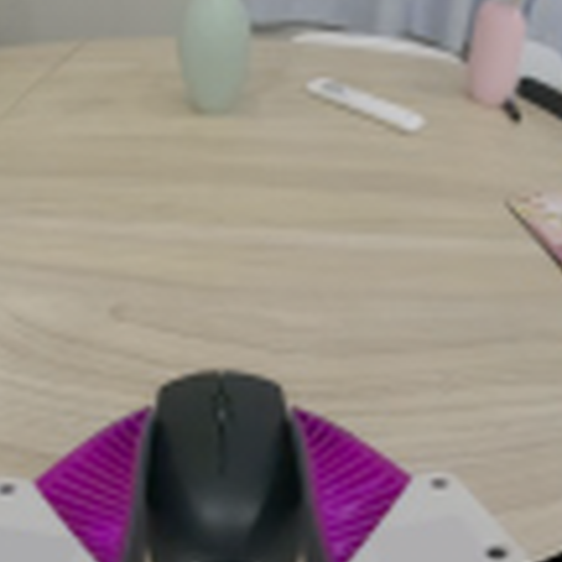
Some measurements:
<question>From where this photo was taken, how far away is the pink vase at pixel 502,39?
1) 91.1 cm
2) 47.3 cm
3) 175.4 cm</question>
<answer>2) 47.3 cm</answer>
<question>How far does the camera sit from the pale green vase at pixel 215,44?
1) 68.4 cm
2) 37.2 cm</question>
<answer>2) 37.2 cm</answer>
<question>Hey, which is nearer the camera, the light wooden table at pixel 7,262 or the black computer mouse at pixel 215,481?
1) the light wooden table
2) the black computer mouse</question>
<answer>2) the black computer mouse</answer>
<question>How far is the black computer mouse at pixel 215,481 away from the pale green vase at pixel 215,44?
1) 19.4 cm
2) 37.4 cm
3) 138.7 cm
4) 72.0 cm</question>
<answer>2) 37.4 cm</answer>
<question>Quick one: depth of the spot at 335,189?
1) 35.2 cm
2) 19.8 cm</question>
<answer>1) 35.2 cm</answer>
